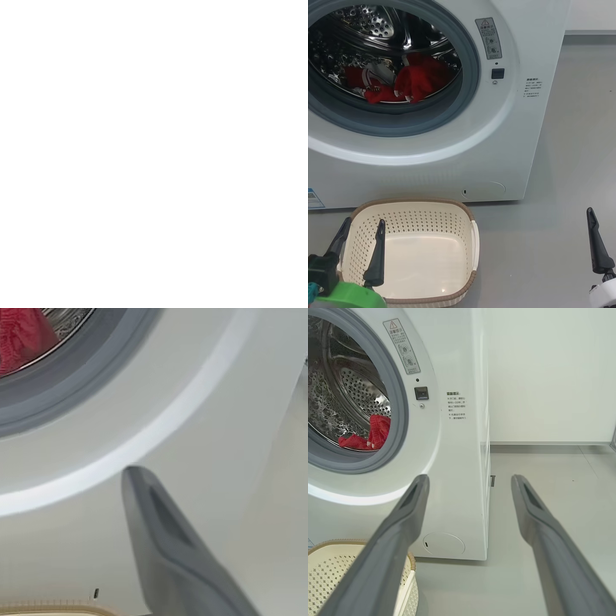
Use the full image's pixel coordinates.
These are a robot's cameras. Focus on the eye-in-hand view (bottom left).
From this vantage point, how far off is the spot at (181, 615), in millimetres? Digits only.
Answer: 80
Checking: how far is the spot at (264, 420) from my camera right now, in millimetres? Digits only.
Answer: 474
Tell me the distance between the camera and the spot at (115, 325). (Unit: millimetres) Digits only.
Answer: 373
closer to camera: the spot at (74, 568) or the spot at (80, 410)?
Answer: spot at (80, 410)
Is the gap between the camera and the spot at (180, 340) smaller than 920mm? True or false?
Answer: true
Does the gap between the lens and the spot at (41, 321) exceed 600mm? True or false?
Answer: false
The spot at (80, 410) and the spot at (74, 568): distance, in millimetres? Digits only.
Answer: 191
